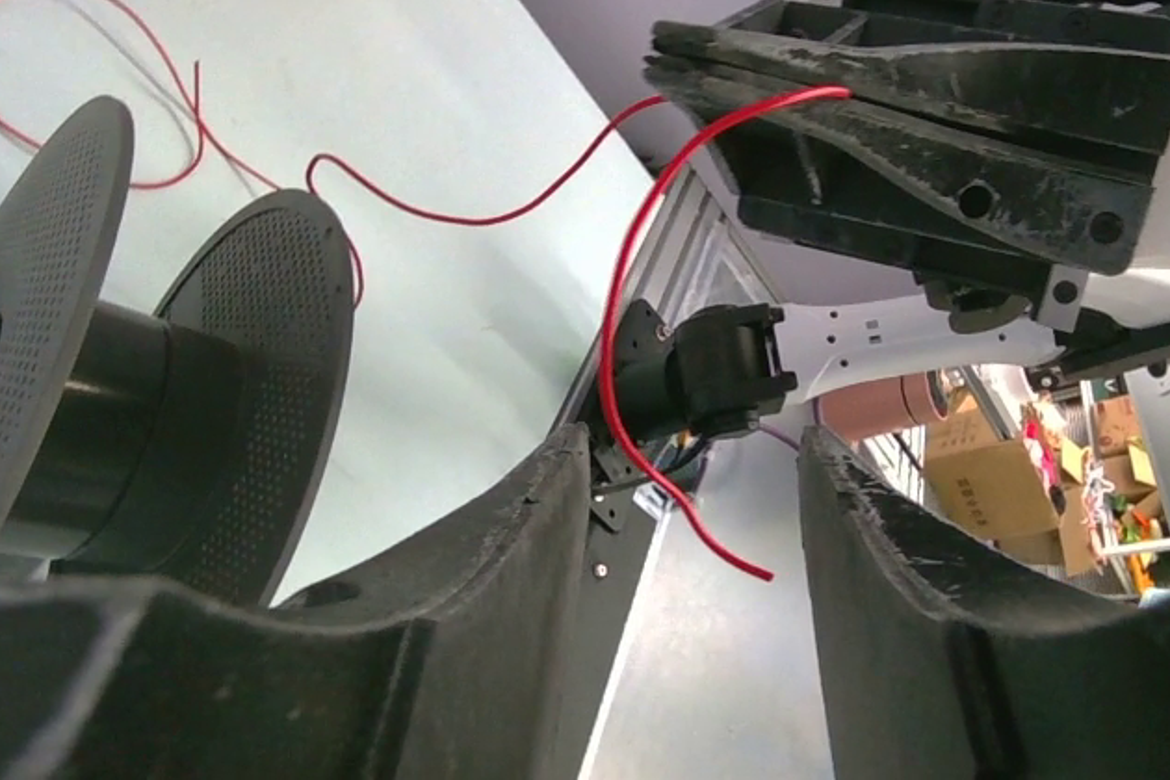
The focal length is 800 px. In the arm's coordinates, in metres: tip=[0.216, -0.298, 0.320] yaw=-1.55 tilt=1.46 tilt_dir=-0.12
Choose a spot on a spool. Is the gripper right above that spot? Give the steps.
Spool: pixel (125, 428)
Where the gripper would land: (73, 627)
Gap right in the picture ~ -0.047 m, ignoring height (the point only appears right of the landing spot because of the viewpoint)
Gap up in the picture ~ 0.029 m
Picture right, in the arm's axes = (cos(yaw), sin(yaw)) = (cos(-1.55), sin(-1.55)) = (0.021, -1.000)
Picture up, in the arm's axes = (-sin(yaw), cos(yaw)) = (1.000, 0.021)
Move = gap right * picture right + gap up * picture up = -0.047 * (0.021, -1.000) + 0.029 * (1.000, 0.021) = (0.028, 0.048) m
Target = tip + move = (0.216, -0.298) + (0.028, 0.048) = (0.244, -0.250) m
Length of the move = sqrt(0.028**2 + 0.048**2) = 0.056 m
Lined up (within 0.02 m)? 0.056 >= 0.02, so no
